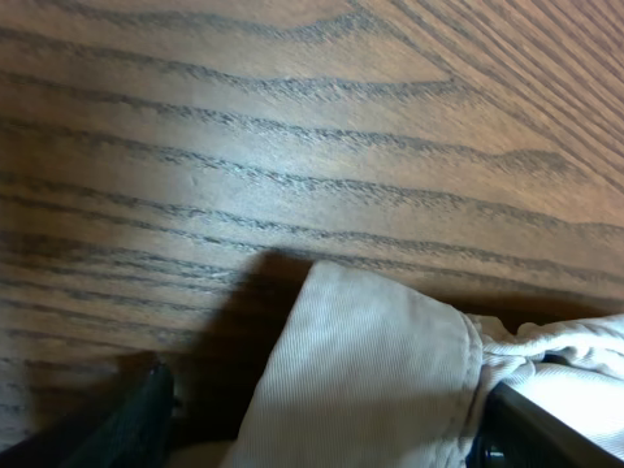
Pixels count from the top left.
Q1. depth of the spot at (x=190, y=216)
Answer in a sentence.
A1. Along the camera's viewing axis, the spot at (x=190, y=216) is 3.8 inches out.

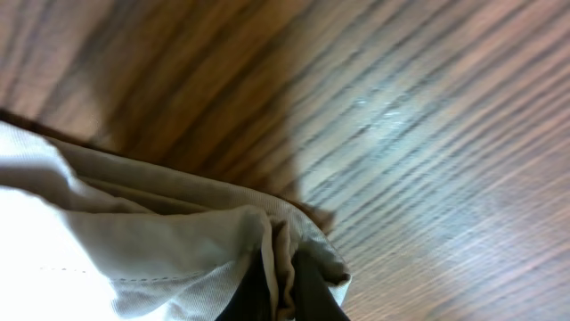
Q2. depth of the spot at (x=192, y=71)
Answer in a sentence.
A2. Along the camera's viewing axis, the spot at (x=192, y=71) is 2.6 inches out.

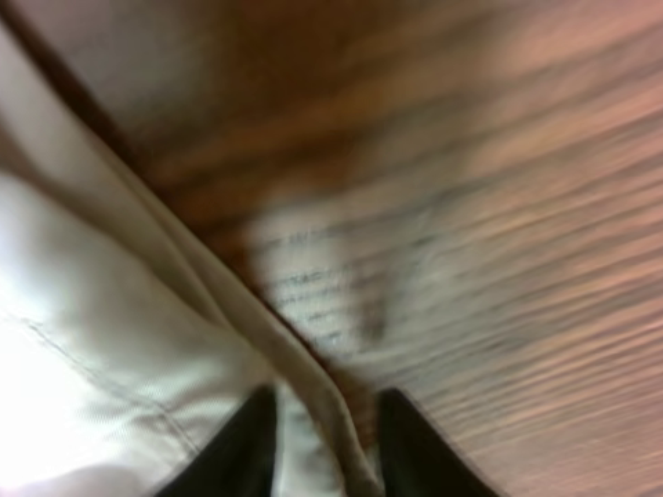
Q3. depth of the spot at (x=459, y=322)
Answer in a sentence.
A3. Along the camera's viewing axis, the spot at (x=459, y=322) is 4.2 inches out.

